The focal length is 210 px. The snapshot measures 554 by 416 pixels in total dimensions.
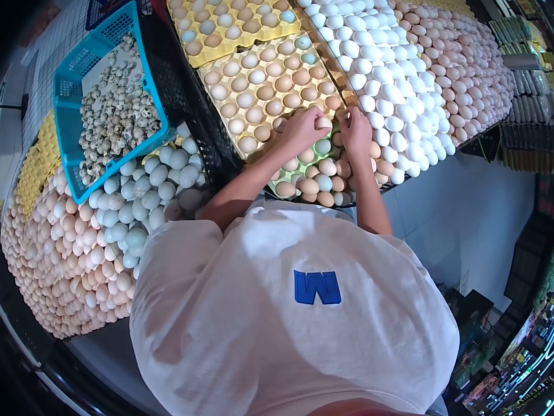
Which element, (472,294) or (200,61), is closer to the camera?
(200,61)

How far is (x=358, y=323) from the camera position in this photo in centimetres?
18.0

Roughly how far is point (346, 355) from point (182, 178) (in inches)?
18.15

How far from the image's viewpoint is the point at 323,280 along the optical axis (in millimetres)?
235

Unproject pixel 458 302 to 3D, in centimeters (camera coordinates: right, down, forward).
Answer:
(194.2, 102.9, 149.8)

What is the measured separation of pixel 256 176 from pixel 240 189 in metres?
0.04

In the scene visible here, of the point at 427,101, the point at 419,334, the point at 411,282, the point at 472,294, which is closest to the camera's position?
the point at 419,334

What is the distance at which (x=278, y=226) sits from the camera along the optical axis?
0.31 metres

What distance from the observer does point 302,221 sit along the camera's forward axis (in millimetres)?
371

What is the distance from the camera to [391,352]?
0.481ft

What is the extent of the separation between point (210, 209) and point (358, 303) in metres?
0.29

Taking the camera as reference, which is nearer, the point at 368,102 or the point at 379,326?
the point at 379,326

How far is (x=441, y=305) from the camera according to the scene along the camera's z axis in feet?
0.54

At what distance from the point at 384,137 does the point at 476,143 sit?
1789 millimetres

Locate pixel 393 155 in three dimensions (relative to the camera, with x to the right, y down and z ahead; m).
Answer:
(0.292, -0.136, 0.468)

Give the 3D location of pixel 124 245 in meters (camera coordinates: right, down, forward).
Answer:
(-0.413, 0.096, 0.457)

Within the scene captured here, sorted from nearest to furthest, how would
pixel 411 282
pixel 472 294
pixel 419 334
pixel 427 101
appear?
pixel 419 334 < pixel 411 282 < pixel 427 101 < pixel 472 294

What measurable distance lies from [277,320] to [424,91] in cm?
60.0

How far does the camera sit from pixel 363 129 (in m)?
0.41

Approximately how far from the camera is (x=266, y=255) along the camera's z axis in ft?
0.85

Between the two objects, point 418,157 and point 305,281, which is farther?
point 418,157

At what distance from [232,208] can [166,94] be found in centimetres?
31.9

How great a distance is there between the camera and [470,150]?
123.9 centimetres
